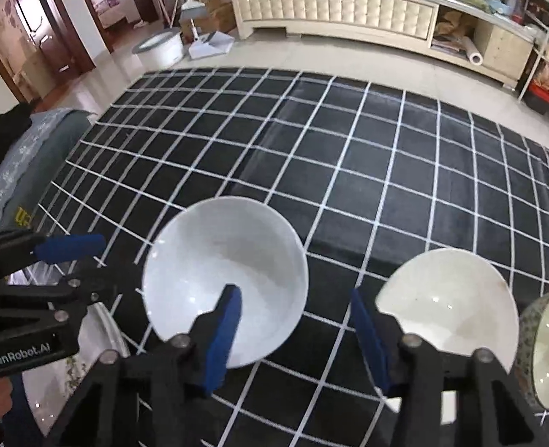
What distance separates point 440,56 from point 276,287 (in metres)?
1.51

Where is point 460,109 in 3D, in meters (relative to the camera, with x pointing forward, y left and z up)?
(0.264, -0.255, 0.160)

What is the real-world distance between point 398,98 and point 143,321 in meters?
0.39

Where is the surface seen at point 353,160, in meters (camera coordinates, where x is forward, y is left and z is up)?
(0.247, -0.079, 0.064)

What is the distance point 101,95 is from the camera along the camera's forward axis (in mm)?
1395

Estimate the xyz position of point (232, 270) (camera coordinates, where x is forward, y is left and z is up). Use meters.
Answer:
(0.192, 0.032, -0.036)

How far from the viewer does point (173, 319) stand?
159 mm

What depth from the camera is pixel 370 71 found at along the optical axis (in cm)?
99.7

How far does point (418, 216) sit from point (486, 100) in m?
1.27

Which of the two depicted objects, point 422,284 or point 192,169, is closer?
point 422,284

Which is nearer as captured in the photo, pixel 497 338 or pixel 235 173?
pixel 497 338

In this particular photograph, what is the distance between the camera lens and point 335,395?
156 mm

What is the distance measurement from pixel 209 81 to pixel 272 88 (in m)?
0.12

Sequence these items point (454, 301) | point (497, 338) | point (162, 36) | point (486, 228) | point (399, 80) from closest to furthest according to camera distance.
1. point (497, 338)
2. point (454, 301)
3. point (486, 228)
4. point (399, 80)
5. point (162, 36)

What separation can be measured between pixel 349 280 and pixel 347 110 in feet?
0.67

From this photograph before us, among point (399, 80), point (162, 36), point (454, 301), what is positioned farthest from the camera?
point (162, 36)

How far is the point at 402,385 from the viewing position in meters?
0.06

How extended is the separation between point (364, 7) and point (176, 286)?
1.45 meters

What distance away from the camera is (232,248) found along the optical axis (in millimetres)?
191

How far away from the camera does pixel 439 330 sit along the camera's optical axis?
158 mm

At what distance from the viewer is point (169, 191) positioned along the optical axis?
0.872 ft

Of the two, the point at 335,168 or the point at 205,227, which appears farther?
the point at 335,168

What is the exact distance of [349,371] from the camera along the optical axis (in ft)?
0.54
